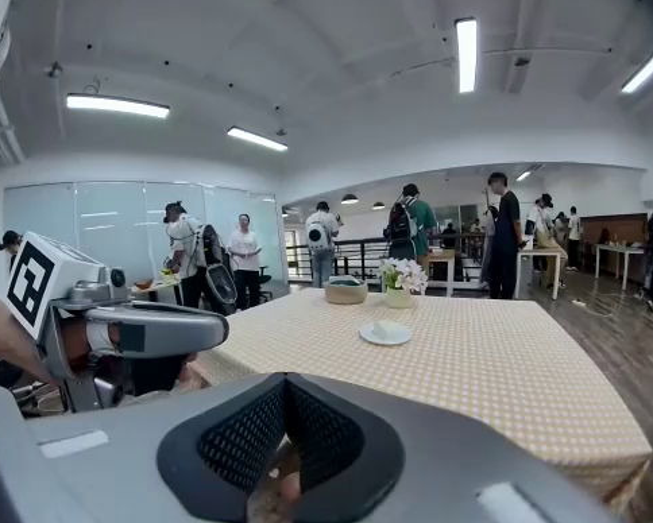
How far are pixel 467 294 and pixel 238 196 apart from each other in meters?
4.820

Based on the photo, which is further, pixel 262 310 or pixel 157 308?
pixel 262 310

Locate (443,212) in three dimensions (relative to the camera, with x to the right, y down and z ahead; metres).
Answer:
(3.033, -1.269, 5.050)

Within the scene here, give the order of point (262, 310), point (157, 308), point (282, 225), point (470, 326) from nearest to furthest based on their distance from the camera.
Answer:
point (157, 308), point (470, 326), point (262, 310), point (282, 225)

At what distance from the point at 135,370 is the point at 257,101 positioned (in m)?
4.192

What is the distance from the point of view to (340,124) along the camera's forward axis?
3.919 metres

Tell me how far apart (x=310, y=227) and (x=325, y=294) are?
211.9cm

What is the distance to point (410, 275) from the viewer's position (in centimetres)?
77.6

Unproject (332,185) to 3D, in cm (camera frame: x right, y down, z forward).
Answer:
(16.0, -165.0, 434.2)

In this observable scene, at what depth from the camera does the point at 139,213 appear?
2297 millimetres

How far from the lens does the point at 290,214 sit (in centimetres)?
555.6

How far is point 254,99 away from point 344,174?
2256 millimetres

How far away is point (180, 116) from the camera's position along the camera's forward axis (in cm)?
255.3

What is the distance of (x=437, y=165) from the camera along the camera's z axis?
129.94 inches

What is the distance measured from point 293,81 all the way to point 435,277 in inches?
151.57

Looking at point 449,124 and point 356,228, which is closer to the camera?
point 449,124

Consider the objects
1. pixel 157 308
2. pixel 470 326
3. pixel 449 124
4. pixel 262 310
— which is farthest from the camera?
pixel 449 124

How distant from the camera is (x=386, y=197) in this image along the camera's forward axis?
555.0 centimetres

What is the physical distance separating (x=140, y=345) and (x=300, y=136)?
16.926ft

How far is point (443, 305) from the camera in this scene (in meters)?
0.795

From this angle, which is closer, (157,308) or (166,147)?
(157,308)

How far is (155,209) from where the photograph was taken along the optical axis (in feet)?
8.241

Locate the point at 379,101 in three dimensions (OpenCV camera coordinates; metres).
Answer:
(1.130, -3.065, 3.444)
